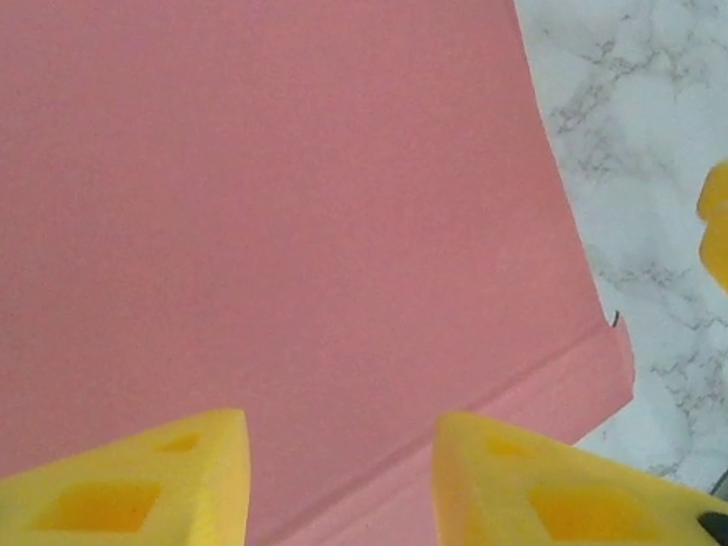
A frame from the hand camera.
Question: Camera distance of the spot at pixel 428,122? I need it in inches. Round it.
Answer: About 8 in.

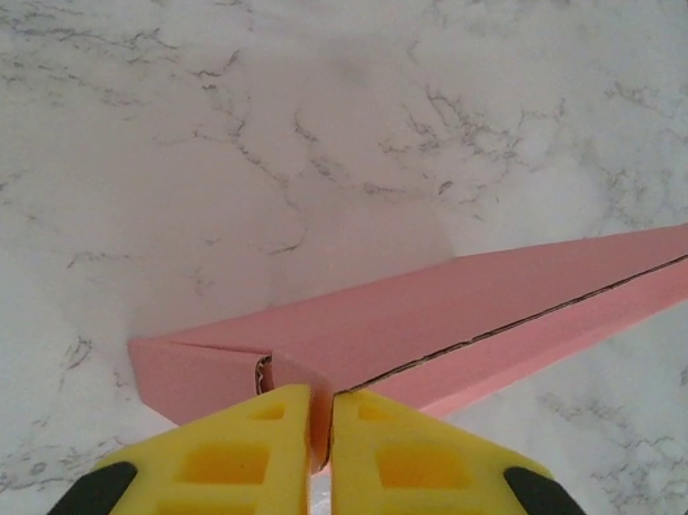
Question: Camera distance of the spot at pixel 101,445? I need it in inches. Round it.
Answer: About 8 in.

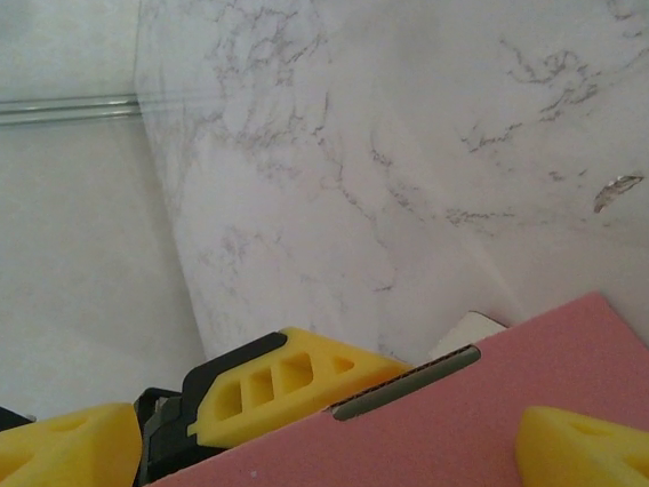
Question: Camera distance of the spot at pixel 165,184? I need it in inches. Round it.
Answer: About 27 in.

